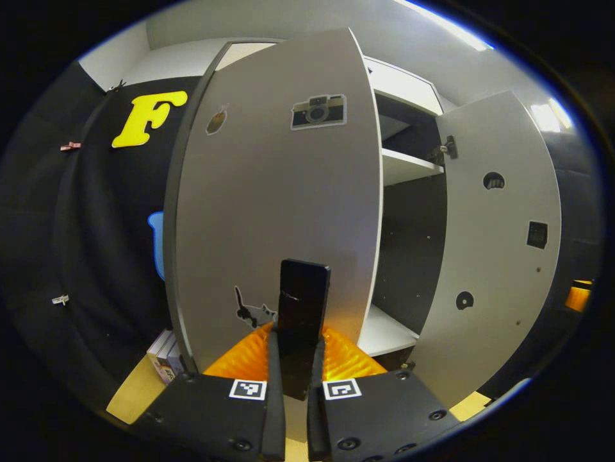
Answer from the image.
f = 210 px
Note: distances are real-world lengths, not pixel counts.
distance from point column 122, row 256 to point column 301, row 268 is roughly 43 cm
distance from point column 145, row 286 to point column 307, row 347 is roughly 40 cm
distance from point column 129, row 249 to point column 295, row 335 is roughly 41 cm
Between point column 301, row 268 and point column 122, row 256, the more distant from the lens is point column 122, row 256.
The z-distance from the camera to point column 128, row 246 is 30 cm.
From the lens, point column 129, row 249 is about 30 cm away.
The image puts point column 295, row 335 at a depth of 10 cm.
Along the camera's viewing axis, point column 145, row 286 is 31 cm out.
